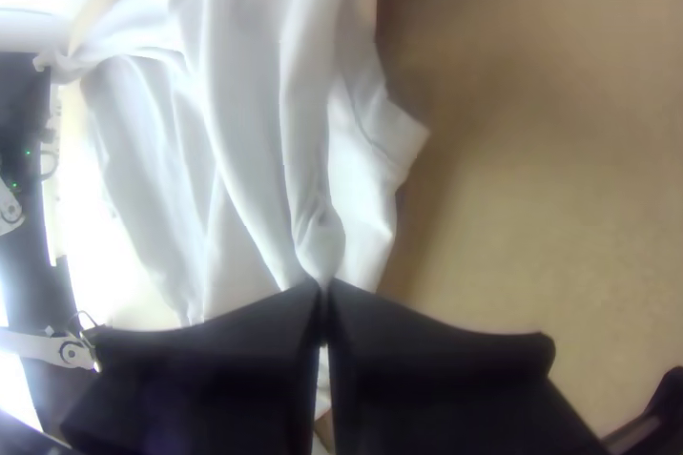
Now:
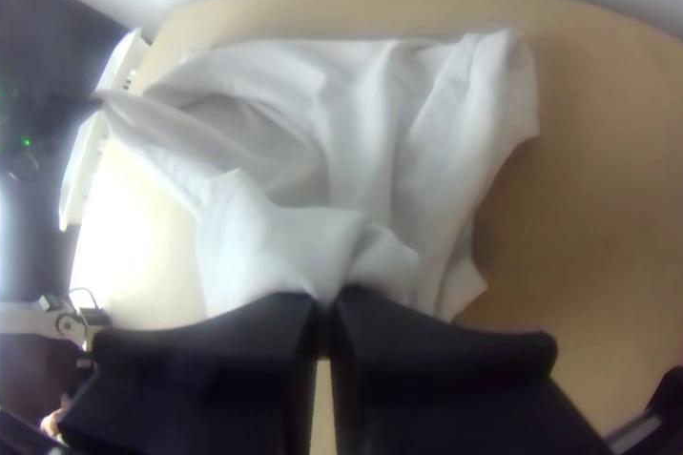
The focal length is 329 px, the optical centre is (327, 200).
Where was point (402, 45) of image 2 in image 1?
out of view
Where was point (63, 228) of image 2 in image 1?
[54, 264]
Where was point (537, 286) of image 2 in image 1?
[506, 120]
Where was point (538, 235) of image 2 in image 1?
[480, 50]
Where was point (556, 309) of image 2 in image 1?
[547, 146]
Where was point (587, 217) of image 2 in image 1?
[541, 10]
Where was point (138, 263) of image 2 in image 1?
[108, 264]
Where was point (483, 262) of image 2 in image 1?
[414, 110]
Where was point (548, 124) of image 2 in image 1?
out of view
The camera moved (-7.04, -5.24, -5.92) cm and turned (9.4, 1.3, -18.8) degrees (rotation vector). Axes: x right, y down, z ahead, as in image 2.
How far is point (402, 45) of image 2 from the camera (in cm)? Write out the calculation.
Match in image 1: out of view, so can't triangulate
Estimated depth ≈ 27.8 cm
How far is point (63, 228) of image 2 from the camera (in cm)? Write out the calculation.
Match in image 1: (54, 264)
Lens distortion: too large to triangulate
Estimated depth ≈ 63.4 cm
